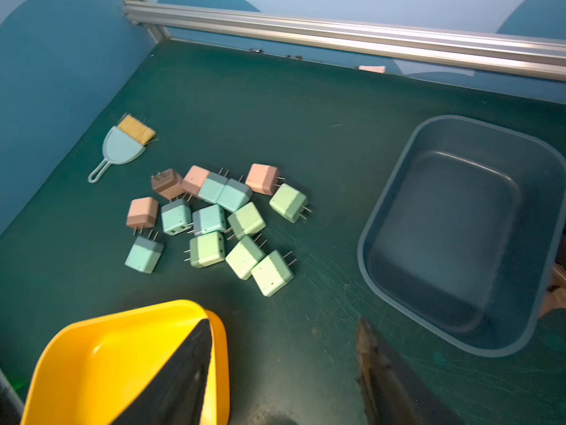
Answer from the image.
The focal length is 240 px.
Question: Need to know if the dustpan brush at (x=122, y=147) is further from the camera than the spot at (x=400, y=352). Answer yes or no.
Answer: yes

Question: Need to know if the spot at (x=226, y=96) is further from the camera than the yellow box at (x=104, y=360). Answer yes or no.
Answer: yes

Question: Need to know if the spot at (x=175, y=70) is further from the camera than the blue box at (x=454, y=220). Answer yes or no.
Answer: yes

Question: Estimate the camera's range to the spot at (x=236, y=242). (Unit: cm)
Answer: I'd estimate 38.6 centimetres.

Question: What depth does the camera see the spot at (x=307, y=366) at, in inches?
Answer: The depth is 12.0 inches.

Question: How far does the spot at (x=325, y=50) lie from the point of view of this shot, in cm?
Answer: About 46.9 centimetres from the camera.

